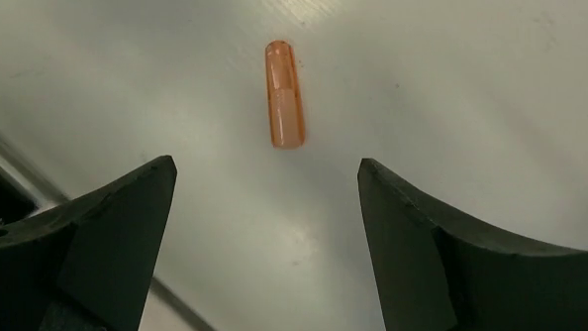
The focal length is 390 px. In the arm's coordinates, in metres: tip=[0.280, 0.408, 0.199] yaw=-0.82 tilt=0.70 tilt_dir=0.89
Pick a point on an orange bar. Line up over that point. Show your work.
Orange bar: at (283, 91)
Spot straight below the gripper: (298, 105)
Gap right in the picture ≈ -0.012 m
Gap up in the picture ≈ 0.011 m
Picture right, in the arm's axes = (cos(yaw), sin(yaw)) = (cos(-0.82), sin(-0.82)) = (0.682, -0.731)
Picture up, in the arm's axes = (-sin(yaw), cos(yaw)) = (0.731, 0.682)
Move = gap right × picture right + gap up × picture up = -0.012 × (0.682, -0.731) + 0.011 × (0.731, 0.682) = (0.000, 0.016) m
Target = tip + move = (0.280, 0.408) + (0.000, 0.016) = (0.280, 0.424) m
Distance to move = √(0.000² + 0.016²) = 0.016 m
Lined up before the move (within 0.02 m)? 0.016 < 0.02, so yes
